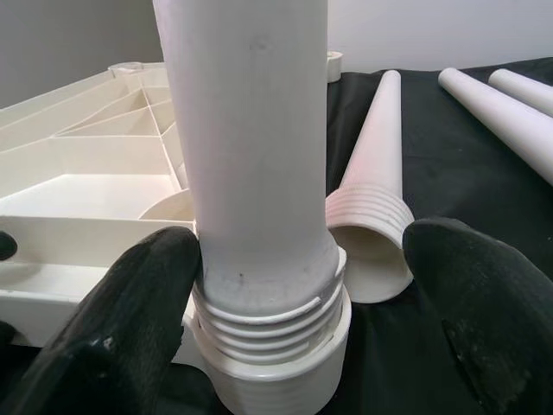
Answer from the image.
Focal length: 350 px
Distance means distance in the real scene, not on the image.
The distance of the spot at (275, 96) from the spot at (230, 210) is about 0.03 m.
The z-distance from the camera to the spot at (230, 210) is 0.09 m.
Looking through the camera, the spot at (223, 297) is about 0.09 m away.
The camera sees the spot at (59, 265) at a depth of 0.18 m.
In this image, the depth of the spot at (317, 67) is roughly 0.08 m.
The spot at (150, 352) sits 0.07 m from the camera.
The depth of the spot at (275, 96) is 0.07 m.
Going straight from the spot at (223, 297) to the spot at (225, 175) covers 0.03 m.
